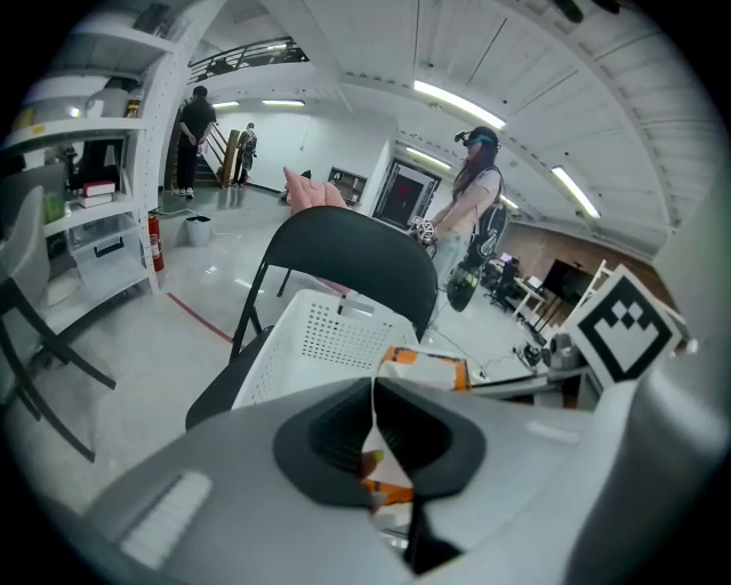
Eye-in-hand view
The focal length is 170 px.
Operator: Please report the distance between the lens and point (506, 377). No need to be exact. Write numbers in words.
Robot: Four feet.
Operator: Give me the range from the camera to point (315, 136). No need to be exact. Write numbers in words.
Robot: Ten feet.
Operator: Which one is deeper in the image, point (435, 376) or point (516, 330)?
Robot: Point (516, 330).
